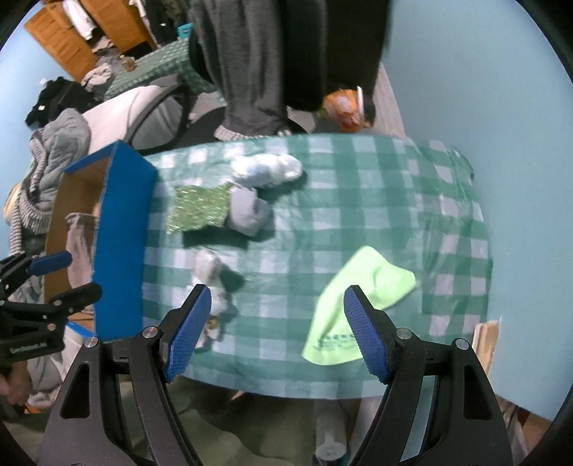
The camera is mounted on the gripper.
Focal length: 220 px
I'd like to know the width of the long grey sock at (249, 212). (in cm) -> Roughly 5.5 cm.
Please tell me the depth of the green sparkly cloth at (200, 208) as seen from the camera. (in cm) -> Roughly 29.2 cm.
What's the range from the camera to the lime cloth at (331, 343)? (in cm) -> Roughly 24.3 cm.
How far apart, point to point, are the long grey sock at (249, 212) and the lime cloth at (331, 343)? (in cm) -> Roughly 19.3 cm.
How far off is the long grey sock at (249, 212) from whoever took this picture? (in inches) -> Roughly 10.7 in.
